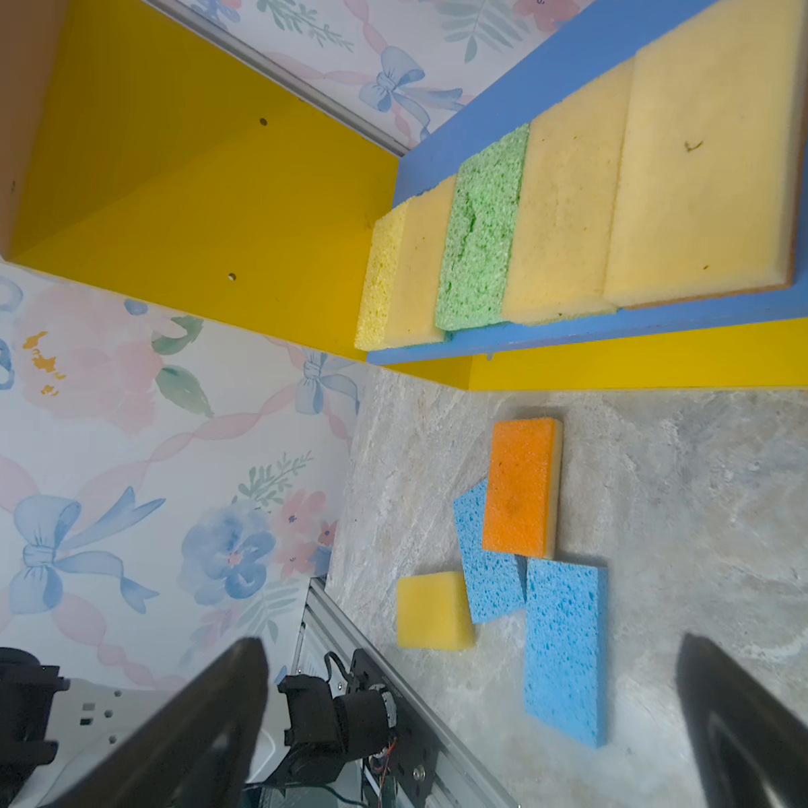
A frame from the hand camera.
Check whether the green sponge at pixel 485,206 lies right of the TCP. Yes or no?
yes
Check whether the orange sponge at pixel 521,509 lies right of the TCP. Yes or no?
yes
Check whether the blue sponge at pixel 566,587 lies right of the TCP. Yes or no?
yes
Check whether the yellow sponge at pixel 435,624 lies right of the TCP. Yes or no?
no
